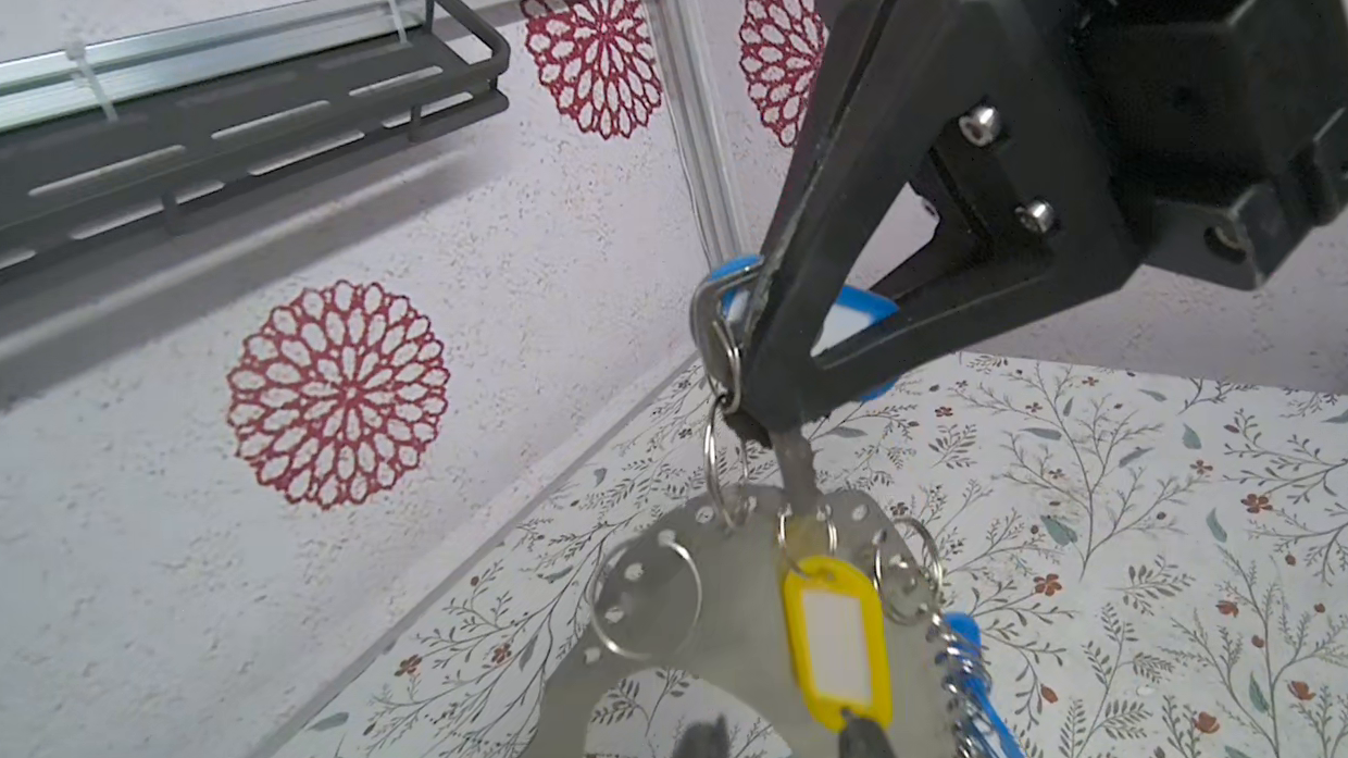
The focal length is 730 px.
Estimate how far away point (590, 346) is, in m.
0.790
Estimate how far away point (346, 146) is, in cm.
47.9
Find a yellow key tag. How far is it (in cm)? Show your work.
Position in the image: (832, 599)
Edge pixels: (790, 649), (884, 636)
Apparent size = √((884 − 790)² + (649 − 636)²) = 95 px
Actual size ≈ 2.0 cm
Distance = focal length × actual size / apparent size = 730 × 2.0 / 95 = 15.4 cm
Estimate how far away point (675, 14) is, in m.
0.809
